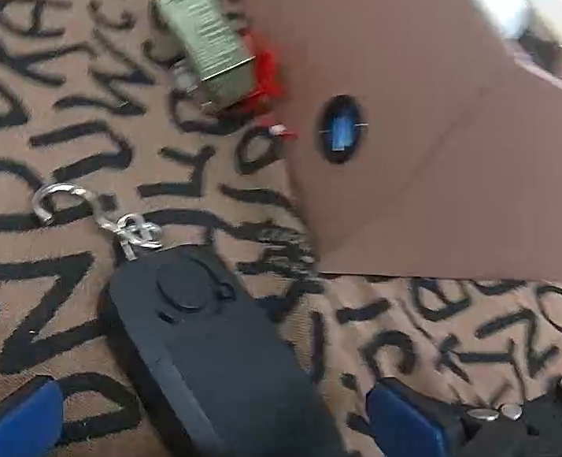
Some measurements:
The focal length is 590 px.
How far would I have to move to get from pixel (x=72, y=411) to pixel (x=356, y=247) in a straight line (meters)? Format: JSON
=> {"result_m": 0.115}
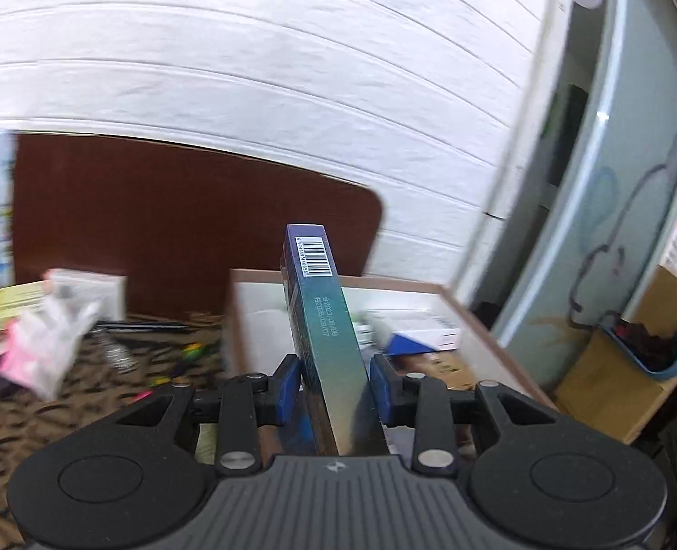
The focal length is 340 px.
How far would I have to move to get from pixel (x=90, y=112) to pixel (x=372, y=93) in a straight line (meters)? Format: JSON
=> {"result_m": 0.342}
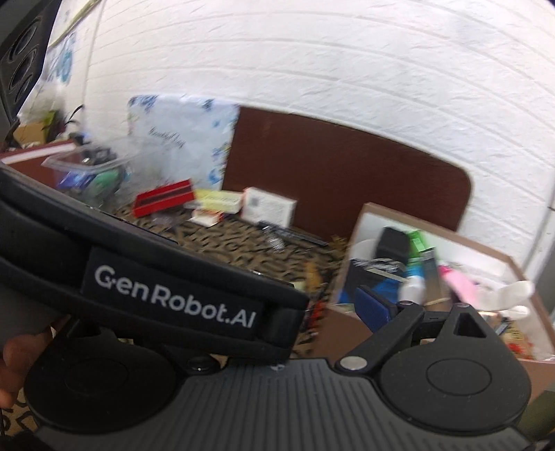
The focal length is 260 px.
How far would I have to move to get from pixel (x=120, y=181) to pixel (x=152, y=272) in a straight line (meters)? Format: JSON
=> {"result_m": 0.559}
